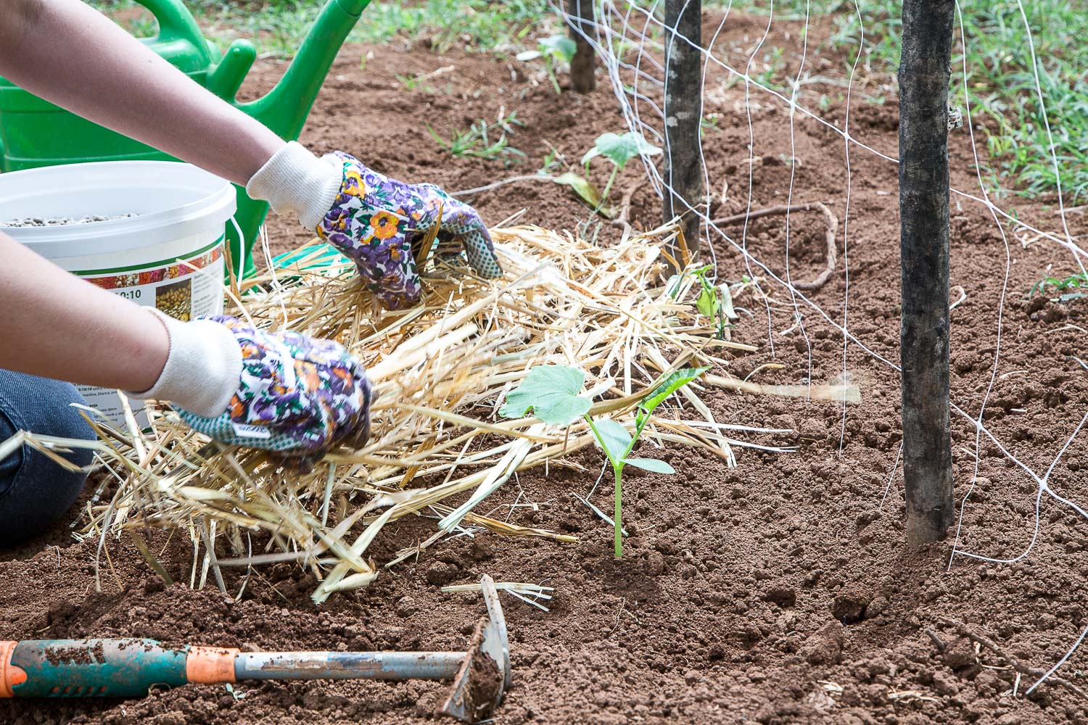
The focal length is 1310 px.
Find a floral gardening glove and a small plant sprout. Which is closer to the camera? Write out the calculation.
Floral gardening glove: pixel (374, 217), depth ≈ 125.9 cm
Small plant sprout: pixel (608, 433), depth ≈ 112.1 cm
Compare the depths: 112.1 < 125.9
Closer: small plant sprout
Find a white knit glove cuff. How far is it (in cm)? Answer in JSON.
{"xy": [197, 367], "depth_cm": 99.1}
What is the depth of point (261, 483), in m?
1.11
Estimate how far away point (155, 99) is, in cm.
118.6
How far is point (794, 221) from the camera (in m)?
1.64
